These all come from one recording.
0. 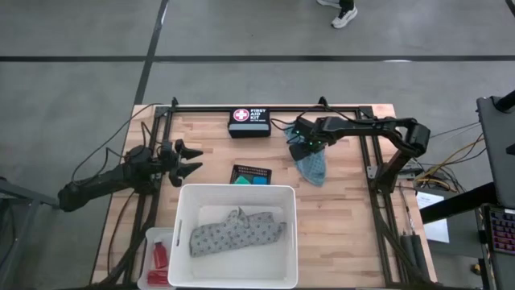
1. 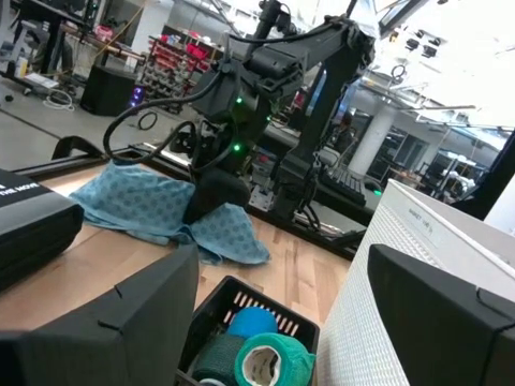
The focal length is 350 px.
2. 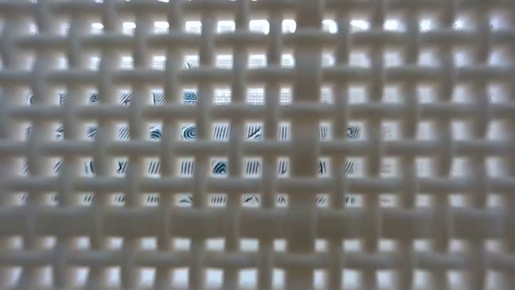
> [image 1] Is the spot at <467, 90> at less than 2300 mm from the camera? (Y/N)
N.
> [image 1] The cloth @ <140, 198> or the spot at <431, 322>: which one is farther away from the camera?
cloth @ <140, 198>
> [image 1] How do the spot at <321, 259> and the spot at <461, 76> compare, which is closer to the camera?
spot at <321, 259>
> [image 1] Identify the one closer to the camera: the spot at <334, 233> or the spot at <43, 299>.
spot at <43, 299>
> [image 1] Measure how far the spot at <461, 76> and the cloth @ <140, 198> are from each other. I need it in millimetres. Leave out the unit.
5059
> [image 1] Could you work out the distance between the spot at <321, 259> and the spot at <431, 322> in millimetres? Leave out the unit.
641
